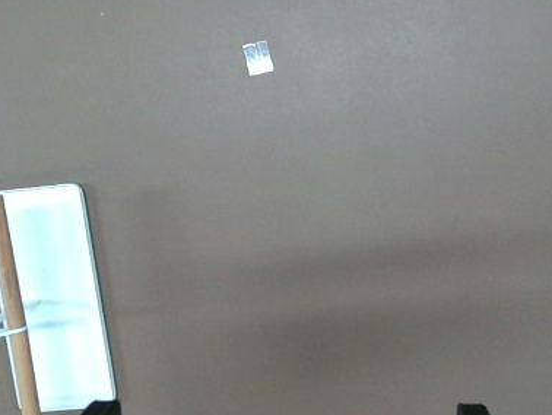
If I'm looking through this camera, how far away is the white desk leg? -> not in frame
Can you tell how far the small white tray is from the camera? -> 0.615 meters
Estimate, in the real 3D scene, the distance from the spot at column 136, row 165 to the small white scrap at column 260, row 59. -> 0.166 meters
